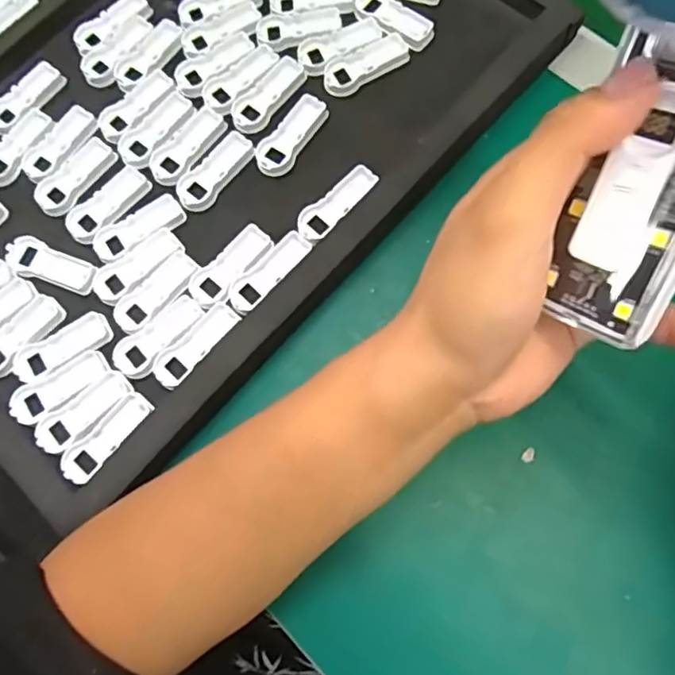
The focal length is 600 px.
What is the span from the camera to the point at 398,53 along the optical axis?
380mm

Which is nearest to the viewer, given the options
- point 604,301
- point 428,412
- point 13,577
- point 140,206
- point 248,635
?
point 604,301

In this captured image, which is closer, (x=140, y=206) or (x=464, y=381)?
(x=464, y=381)

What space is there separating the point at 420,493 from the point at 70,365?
0.683 ft

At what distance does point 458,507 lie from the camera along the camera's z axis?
0.318 meters

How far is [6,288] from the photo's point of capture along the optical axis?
1.160 feet

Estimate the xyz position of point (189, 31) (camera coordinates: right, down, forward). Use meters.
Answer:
(-0.098, -0.202, 0.397)

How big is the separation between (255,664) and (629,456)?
29.7cm

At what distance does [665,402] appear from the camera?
327 millimetres

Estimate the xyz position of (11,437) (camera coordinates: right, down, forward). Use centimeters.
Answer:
(-17.3, 5.3, 32.0)

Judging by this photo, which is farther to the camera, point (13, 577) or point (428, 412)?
point (13, 577)

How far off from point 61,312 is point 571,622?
12.80 inches

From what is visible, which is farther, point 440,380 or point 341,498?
point 341,498

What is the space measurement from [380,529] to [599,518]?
115 millimetres

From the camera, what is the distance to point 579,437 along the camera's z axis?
32.6 centimetres

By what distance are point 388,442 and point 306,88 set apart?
250mm

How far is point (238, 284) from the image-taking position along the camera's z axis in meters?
0.346

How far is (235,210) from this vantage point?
1.194 feet

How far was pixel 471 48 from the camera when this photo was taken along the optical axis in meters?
0.379

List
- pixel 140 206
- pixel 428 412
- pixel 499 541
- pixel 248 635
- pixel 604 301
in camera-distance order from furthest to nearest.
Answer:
pixel 248 635
pixel 140 206
pixel 499 541
pixel 428 412
pixel 604 301

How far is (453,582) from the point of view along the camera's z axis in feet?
1.050

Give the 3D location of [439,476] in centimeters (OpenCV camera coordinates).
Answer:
(5.4, 7.4, 31.9)

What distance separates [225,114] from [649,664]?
0.383 metres
